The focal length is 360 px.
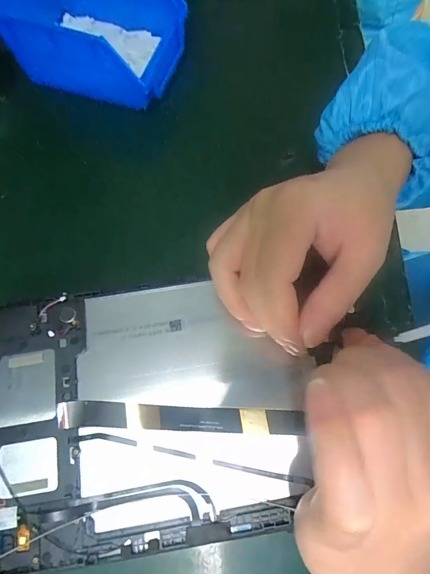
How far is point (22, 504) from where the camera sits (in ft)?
0.62

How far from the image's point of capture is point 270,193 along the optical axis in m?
0.20

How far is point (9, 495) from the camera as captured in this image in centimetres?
19.2

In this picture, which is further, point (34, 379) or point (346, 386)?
point (34, 379)

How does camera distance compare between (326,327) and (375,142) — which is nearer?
(326,327)

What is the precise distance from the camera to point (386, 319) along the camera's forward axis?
10.84 inches

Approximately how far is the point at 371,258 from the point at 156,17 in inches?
13.13

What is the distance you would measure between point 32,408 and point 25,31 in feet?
0.98

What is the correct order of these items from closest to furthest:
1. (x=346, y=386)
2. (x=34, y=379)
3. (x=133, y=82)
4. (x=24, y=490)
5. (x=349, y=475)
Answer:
1. (x=349, y=475)
2. (x=346, y=386)
3. (x=24, y=490)
4. (x=34, y=379)
5. (x=133, y=82)

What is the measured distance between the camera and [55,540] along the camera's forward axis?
0.18 m

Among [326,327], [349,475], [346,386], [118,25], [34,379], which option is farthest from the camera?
[118,25]

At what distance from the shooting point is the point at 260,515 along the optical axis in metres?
0.18

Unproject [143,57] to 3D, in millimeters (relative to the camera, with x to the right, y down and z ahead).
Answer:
(-67, -217, 370)

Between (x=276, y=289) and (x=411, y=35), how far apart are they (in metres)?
0.21

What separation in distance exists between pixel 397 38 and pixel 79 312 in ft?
0.89

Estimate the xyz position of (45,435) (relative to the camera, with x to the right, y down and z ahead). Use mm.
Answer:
(-97, 86, 203)

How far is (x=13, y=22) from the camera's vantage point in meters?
0.31

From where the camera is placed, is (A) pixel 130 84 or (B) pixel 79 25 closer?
(A) pixel 130 84

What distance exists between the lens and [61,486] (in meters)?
0.19

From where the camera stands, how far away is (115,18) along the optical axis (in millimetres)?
381

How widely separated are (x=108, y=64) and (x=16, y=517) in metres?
0.33

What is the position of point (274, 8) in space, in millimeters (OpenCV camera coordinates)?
(75, -336, 469)

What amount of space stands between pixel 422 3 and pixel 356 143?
780mm
